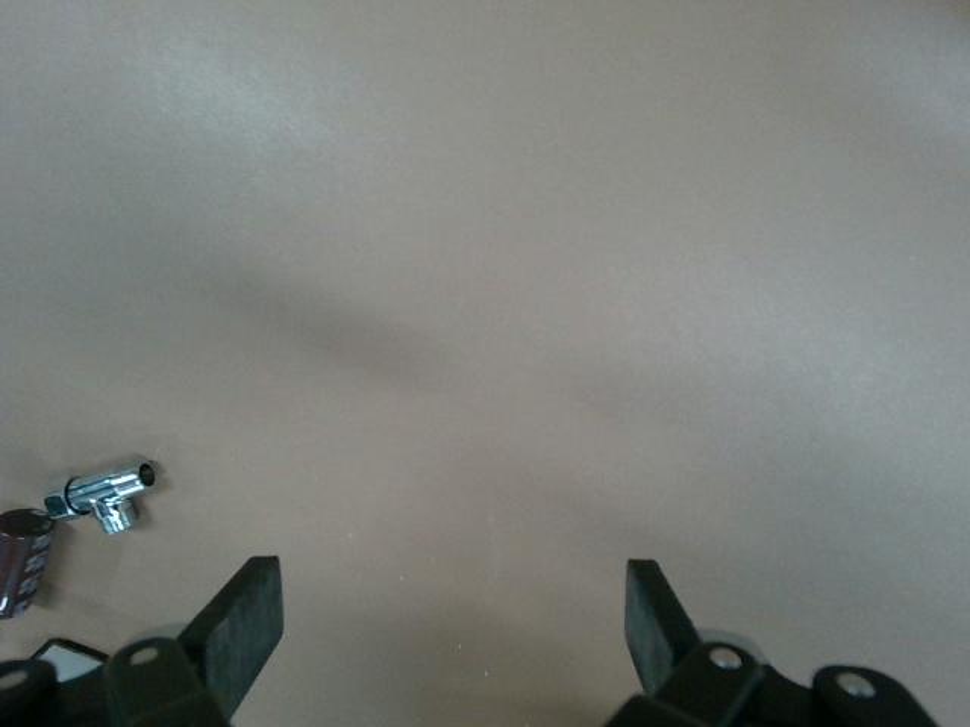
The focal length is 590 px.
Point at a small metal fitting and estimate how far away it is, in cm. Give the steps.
Position in the image: (106, 492)
Endpoints: (51, 516), (142, 493)
Size in pixels = sqrt((142 - 51)**2 + (516 - 493)**2) = 94 px
Actual size ~ 5.3 cm
Depth = focal length * actual size / size in pixels = 590 * 5.3 / 94 = 33.3 cm
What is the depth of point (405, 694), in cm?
38.4
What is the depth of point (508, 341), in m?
0.338
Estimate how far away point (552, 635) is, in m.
0.373
